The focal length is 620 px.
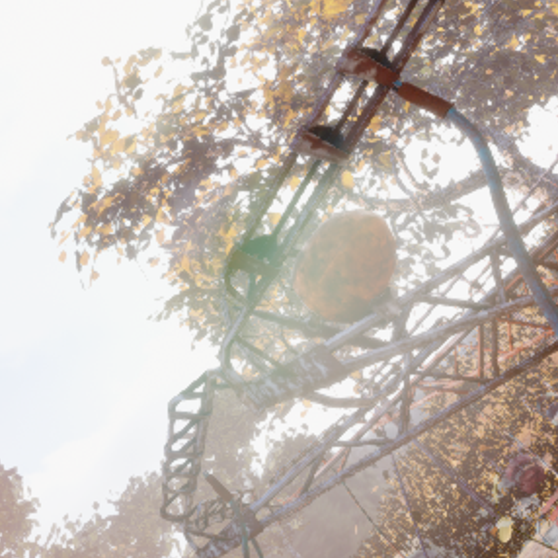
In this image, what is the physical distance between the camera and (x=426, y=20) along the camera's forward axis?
1.93 m

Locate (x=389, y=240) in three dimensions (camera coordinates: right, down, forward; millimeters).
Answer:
(474, -207, 3031)

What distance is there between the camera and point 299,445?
62257mm

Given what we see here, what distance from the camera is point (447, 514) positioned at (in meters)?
30.9

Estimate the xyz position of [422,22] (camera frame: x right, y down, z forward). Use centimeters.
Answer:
(43, -80, 194)

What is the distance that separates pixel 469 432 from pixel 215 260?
31.1m

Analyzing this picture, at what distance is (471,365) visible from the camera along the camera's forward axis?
4047 centimetres

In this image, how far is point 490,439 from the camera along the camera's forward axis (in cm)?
3726

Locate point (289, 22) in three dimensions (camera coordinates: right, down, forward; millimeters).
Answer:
(577, -16189, 37775)

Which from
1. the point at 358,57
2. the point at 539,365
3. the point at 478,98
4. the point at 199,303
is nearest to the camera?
the point at 358,57

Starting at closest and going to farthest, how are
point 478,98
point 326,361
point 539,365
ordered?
point 326,361, point 539,365, point 478,98

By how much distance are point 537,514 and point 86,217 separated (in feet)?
70.1

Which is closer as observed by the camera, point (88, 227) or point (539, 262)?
point (539, 262)

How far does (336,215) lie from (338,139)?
0.84 metres

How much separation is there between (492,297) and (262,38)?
36.3 meters

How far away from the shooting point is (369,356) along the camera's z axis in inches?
115

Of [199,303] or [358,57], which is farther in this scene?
[199,303]

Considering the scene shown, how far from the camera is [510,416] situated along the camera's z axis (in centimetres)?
3474

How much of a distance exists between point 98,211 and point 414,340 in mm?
31974

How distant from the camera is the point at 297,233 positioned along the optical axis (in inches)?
90.5

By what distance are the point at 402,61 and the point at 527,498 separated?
2650cm

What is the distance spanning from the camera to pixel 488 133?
142 ft

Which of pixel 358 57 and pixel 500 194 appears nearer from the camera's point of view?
pixel 500 194
